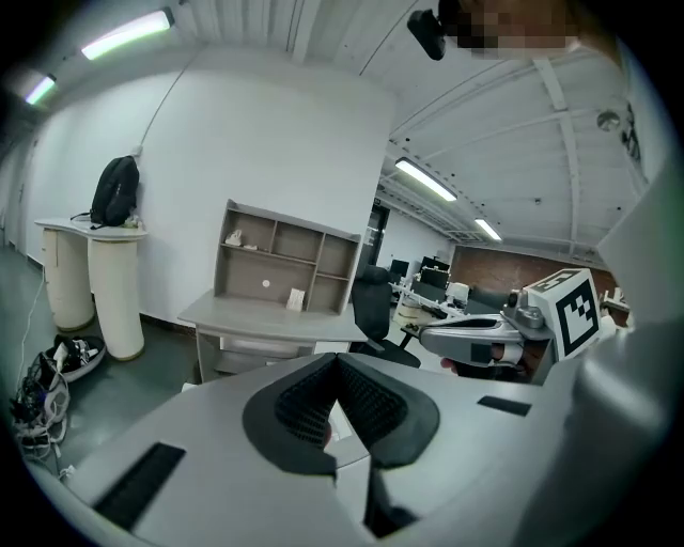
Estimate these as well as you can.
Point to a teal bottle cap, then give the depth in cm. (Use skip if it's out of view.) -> skip
Find a desk. Give the pixel, then the depth in cm. (Use skip if it's out of view.) -> (267,315), 87cm
